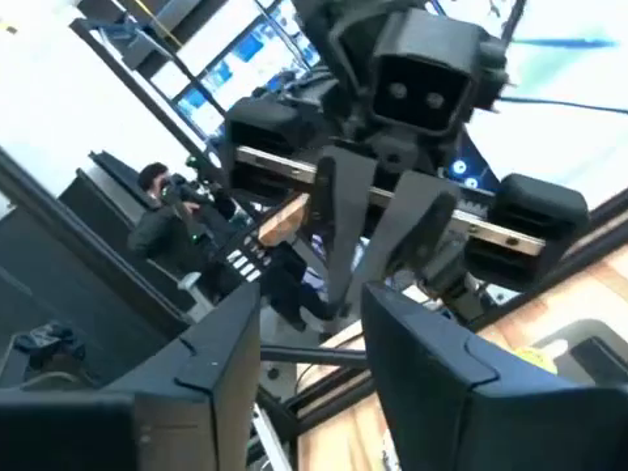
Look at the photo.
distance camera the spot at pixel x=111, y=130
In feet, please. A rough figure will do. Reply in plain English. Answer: 12ft from the camera.
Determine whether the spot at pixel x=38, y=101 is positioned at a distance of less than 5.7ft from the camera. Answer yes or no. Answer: no
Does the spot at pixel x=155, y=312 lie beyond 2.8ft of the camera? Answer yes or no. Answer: no
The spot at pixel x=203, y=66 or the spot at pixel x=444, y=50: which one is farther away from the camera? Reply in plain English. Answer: It's the spot at pixel x=203, y=66.
